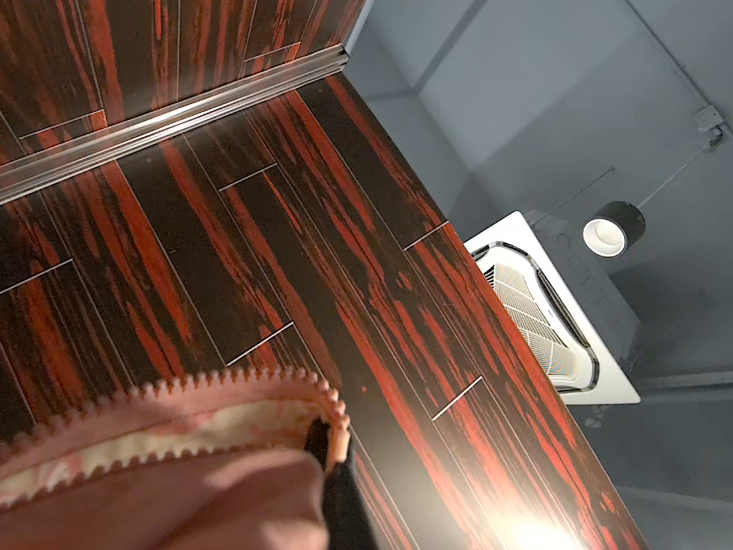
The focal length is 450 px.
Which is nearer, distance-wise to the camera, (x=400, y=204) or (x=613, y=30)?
(x=400, y=204)

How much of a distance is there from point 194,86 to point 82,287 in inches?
12.75

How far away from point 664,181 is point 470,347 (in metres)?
2.17

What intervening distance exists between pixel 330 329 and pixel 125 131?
0.41 metres

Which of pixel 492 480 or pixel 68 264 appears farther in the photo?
pixel 492 480

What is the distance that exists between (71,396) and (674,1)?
2610 millimetres

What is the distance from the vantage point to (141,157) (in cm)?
64.4

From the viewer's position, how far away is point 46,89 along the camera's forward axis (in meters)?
0.47

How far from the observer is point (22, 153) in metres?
0.54

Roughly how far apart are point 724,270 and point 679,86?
869 millimetres

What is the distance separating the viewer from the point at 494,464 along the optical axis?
0.74 meters

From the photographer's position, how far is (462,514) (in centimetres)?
69.8

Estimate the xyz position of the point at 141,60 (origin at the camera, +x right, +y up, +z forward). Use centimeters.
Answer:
(-28.9, 25.8, 52.6)

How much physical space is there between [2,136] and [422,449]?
689mm

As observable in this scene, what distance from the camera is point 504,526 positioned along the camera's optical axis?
2.362 feet

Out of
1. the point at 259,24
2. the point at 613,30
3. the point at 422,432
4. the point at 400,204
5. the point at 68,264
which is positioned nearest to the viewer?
the point at 68,264

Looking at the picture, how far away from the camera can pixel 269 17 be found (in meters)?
0.61

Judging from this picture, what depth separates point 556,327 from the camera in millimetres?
2282

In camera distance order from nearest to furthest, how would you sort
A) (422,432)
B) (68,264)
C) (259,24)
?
(68,264), (259,24), (422,432)

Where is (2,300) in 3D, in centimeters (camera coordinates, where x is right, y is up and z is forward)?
(-46.8, -3.2, 52.9)

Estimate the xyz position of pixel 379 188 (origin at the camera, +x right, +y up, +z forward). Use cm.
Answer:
(2.1, 14.3, 78.3)

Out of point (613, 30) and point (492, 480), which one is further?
point (613, 30)

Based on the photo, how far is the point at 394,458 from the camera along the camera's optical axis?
67.5 centimetres
